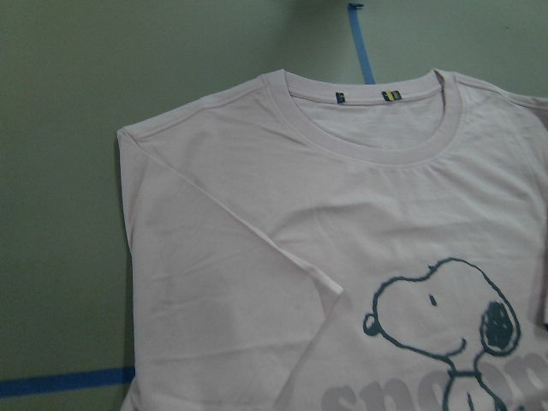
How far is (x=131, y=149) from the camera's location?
31.5 cm

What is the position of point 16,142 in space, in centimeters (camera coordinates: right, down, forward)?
(-19.7, -5.0, 30.4)

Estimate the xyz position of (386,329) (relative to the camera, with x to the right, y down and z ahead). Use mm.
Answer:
(79, 86, 281)

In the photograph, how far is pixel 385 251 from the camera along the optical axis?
0.31 m

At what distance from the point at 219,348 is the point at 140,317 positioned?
5.6 centimetres

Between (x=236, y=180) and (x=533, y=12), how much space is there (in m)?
0.42

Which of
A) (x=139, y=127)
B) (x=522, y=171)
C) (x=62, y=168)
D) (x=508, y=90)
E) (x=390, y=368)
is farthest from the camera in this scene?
(x=508, y=90)

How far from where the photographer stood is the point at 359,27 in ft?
1.36

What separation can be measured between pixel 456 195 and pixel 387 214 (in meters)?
0.07

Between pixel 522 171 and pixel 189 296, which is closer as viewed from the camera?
pixel 189 296

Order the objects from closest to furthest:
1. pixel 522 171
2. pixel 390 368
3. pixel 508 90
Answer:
pixel 390 368, pixel 522 171, pixel 508 90

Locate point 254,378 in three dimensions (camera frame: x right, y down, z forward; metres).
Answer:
(-0.013, 0.109, 0.256)

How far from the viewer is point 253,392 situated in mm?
252

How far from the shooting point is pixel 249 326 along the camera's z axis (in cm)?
26.9

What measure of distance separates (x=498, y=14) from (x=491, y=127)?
171mm

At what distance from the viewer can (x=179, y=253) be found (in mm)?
285

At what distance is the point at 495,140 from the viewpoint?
0.37 metres

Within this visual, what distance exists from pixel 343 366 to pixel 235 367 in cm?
7.2

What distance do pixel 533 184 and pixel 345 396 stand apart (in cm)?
25.6

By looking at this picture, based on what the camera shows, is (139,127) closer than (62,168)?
No

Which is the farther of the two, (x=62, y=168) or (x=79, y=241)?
(x=62, y=168)

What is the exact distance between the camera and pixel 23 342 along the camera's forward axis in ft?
0.81

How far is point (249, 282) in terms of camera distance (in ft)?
0.93
